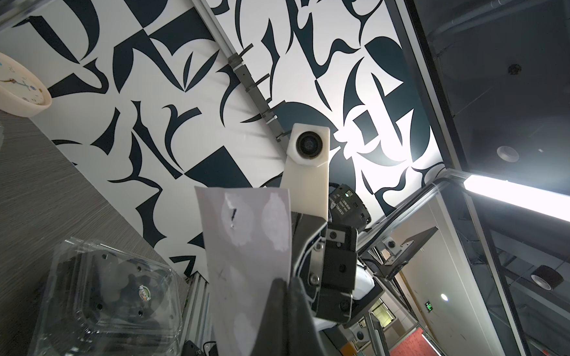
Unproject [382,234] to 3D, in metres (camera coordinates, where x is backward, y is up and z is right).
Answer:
(-0.793, -0.189, 0.350)

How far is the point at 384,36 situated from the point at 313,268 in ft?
2.46

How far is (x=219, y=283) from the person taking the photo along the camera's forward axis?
3.67 inches

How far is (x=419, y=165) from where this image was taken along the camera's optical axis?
0.80 m

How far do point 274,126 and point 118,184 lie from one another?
45.2cm

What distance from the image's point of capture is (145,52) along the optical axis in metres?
0.54

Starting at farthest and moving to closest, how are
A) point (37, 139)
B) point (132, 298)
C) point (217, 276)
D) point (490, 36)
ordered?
point (490, 36) > point (37, 139) > point (132, 298) > point (217, 276)

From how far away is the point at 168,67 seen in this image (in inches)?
21.78

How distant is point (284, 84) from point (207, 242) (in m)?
0.60

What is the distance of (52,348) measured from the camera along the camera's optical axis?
0.24 meters

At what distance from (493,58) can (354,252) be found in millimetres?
2880

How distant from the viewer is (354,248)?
18.3 cm

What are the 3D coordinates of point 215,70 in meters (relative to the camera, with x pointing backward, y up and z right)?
(-0.580, 0.275, -0.189)

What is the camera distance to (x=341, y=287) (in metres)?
0.17

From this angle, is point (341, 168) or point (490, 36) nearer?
point (341, 168)

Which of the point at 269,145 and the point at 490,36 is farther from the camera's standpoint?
the point at 490,36

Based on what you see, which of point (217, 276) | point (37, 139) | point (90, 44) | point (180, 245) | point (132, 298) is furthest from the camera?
point (180, 245)

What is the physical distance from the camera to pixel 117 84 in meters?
0.54

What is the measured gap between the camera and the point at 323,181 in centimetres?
18.4

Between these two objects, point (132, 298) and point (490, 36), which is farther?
point (490, 36)

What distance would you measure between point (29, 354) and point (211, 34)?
24.61 inches

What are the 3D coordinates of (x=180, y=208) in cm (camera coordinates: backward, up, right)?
(-63.8, -8.3, -30.8)

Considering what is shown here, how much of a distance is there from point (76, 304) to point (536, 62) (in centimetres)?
307.9
